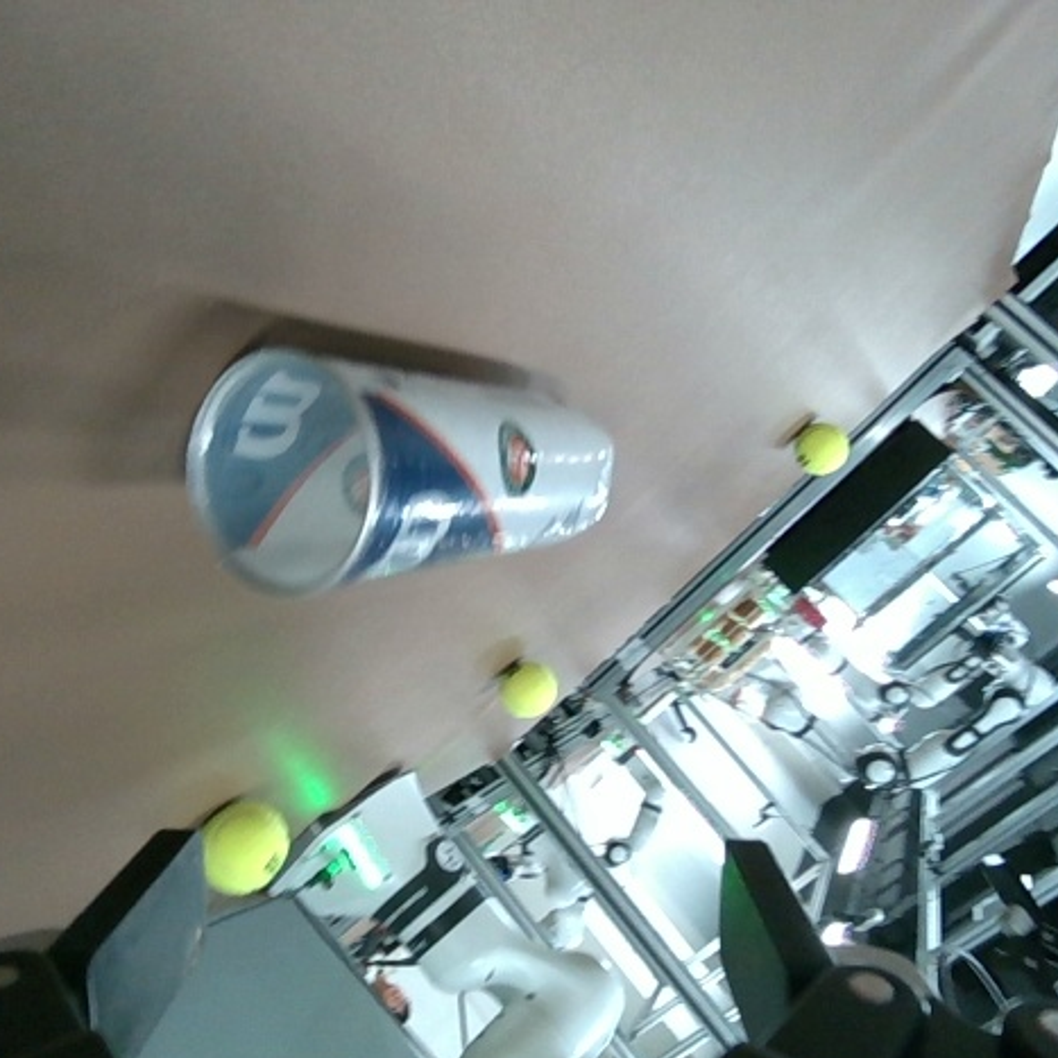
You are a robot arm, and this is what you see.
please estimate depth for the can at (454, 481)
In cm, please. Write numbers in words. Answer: Thirty-one centimetres.
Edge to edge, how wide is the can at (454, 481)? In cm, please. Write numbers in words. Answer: Seven centimetres.
